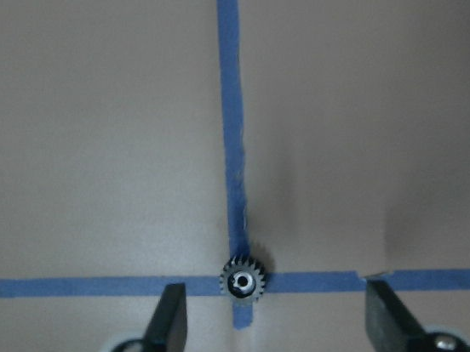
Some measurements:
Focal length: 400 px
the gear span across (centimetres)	2.1
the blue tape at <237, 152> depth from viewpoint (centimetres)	18.8
